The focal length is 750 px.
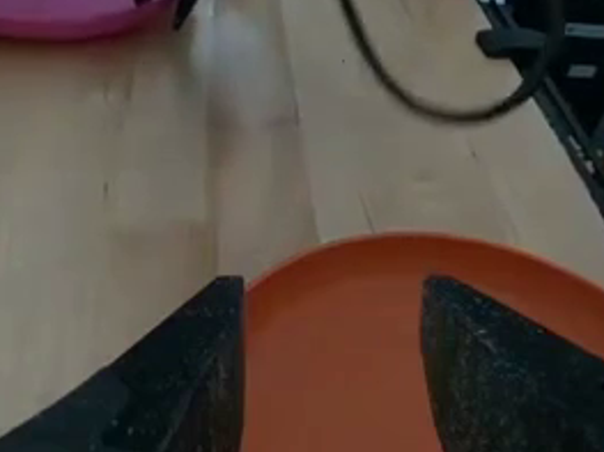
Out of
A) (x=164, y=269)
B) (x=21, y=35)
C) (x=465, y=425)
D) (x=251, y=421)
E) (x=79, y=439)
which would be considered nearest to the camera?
(x=79, y=439)

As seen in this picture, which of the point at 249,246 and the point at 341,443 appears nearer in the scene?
the point at 341,443

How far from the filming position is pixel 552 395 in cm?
7.1

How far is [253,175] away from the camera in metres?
0.372

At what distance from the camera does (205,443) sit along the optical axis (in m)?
0.076

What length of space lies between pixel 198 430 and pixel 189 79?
37.3cm

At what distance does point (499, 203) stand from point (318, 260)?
13.0 centimetres

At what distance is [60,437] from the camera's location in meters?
0.062

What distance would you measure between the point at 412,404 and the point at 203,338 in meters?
0.211

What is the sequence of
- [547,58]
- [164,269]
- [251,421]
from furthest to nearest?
[547,58]
[164,269]
[251,421]

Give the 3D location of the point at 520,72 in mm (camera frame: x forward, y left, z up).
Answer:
(488, -143, 101)

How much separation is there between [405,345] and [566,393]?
232 mm

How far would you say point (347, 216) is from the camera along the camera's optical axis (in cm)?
36.1

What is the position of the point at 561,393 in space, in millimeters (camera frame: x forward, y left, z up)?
(71, -24, -15)

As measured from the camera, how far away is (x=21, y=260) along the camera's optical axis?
1.021 ft

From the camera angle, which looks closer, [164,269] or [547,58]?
[164,269]

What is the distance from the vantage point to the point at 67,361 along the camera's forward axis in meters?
0.280

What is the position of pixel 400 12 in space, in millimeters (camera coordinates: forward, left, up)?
(521, -69, 151)

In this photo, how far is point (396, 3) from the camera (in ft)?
1.746

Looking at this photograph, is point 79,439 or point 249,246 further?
point 249,246

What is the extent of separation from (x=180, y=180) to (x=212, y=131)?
43 mm

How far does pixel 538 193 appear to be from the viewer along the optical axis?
397 mm
